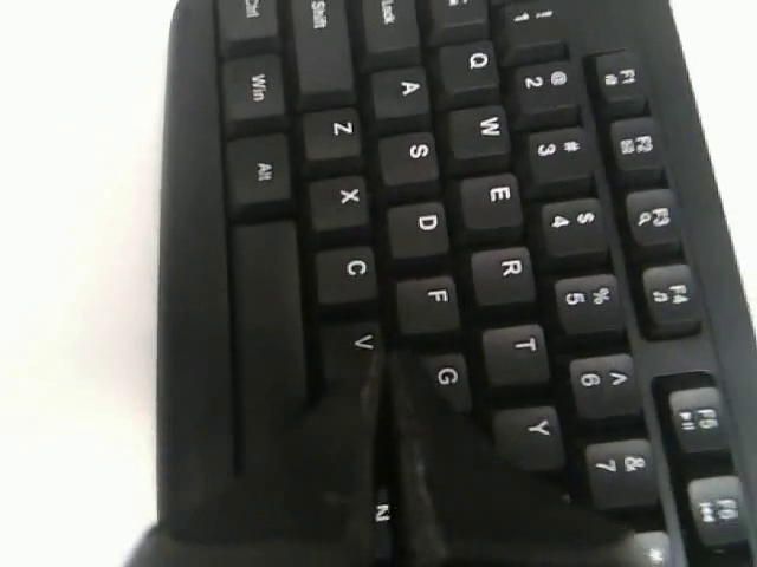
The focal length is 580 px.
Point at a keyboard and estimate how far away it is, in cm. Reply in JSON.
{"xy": [468, 183], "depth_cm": 14.9}
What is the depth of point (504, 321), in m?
0.142
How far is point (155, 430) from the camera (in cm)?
15.4
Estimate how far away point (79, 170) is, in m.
0.172
